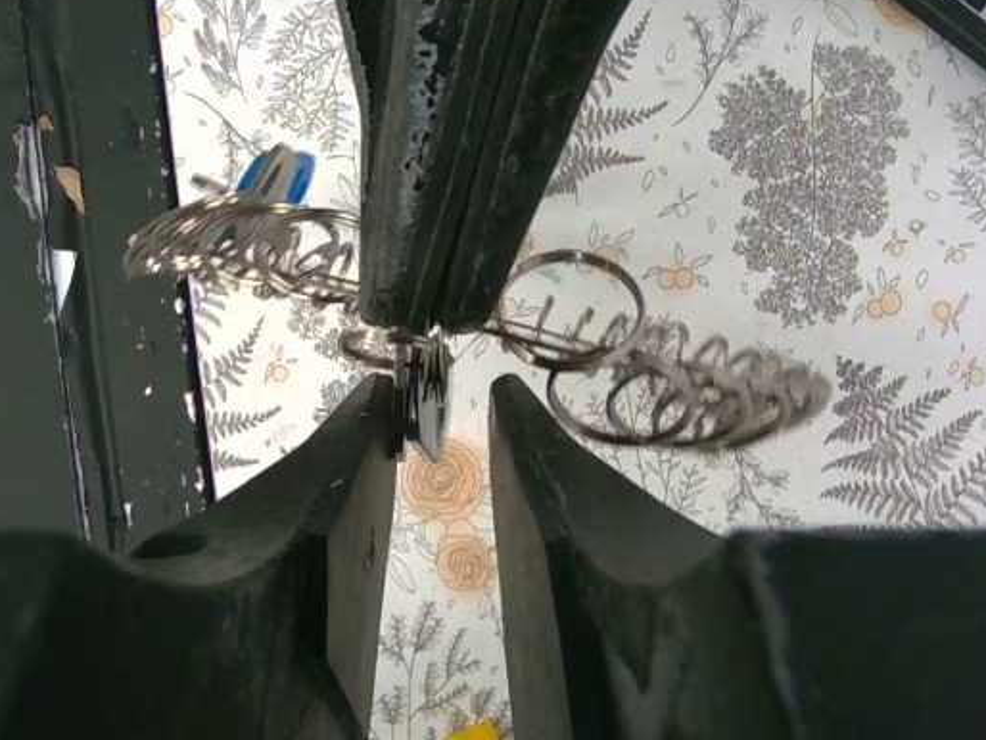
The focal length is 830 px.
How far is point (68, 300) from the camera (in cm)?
39.5
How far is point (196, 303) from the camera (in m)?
0.39
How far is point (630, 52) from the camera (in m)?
0.39
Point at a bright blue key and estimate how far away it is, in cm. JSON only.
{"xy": [273, 173], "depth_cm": 39.0}
